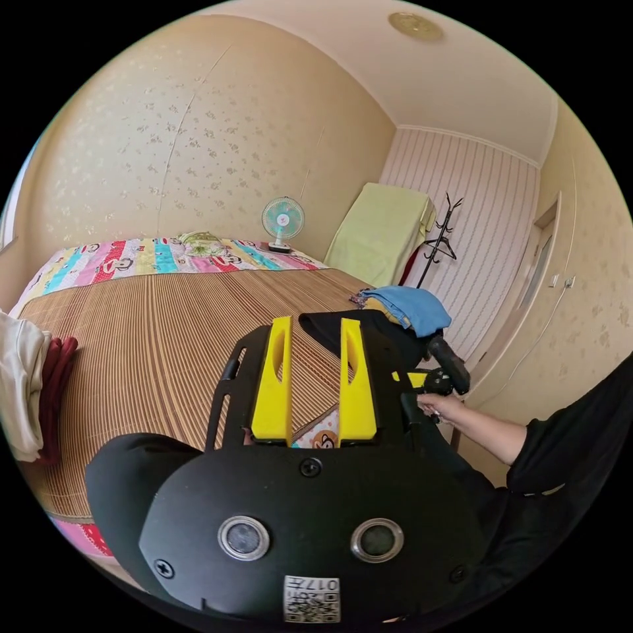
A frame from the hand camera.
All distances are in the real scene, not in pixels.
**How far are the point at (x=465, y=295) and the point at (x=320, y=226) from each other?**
Approx. 6.5 ft.

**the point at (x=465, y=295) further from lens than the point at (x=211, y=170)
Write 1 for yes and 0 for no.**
1

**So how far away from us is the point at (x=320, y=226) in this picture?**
Approx. 6.3 ft.

